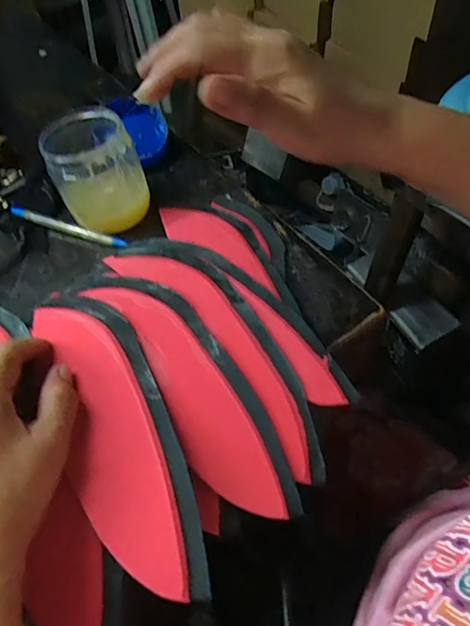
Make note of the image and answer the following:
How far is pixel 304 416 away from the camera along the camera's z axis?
29.9cm

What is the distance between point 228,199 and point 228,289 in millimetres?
129

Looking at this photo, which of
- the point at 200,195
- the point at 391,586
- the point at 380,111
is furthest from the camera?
the point at 200,195

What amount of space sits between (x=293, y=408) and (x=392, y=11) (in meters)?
0.755

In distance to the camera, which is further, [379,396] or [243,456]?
[379,396]

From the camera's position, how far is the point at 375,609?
0.292 m

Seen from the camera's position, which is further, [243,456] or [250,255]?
[250,255]

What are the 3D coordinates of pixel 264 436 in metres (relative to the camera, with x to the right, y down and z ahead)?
(0.018, 0.077, 0.287)

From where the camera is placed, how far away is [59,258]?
0.412 m

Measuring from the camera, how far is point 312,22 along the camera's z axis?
35.00 inches

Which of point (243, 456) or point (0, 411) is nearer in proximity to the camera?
point (0, 411)

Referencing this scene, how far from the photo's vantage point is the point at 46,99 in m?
0.589

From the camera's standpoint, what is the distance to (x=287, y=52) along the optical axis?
239 mm

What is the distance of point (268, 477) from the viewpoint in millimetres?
275

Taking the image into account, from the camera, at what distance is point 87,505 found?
0.248 metres

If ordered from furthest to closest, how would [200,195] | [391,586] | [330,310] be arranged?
[200,195] > [330,310] > [391,586]

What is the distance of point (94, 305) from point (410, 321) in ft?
2.241

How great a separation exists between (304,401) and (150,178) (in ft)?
0.949

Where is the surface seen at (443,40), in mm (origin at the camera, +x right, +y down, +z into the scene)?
(314, -411, 693)

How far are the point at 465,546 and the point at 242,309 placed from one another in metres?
0.206

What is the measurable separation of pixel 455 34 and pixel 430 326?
1.539ft

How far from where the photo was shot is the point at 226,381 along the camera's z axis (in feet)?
0.979

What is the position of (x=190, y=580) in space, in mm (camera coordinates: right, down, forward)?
(-23, 138, 237)
